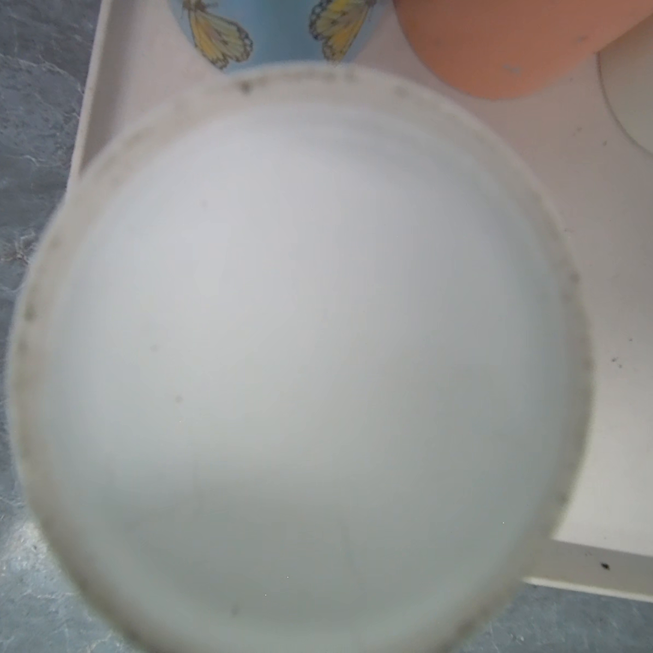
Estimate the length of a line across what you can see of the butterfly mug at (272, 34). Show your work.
Actual size ≈ 6.2 cm
Edge pixels: (185, 34), (368, 34)
Size in pixels = 368 - 185 = 183 px
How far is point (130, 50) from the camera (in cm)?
13.0
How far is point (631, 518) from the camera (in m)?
0.162
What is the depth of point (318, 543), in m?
0.066
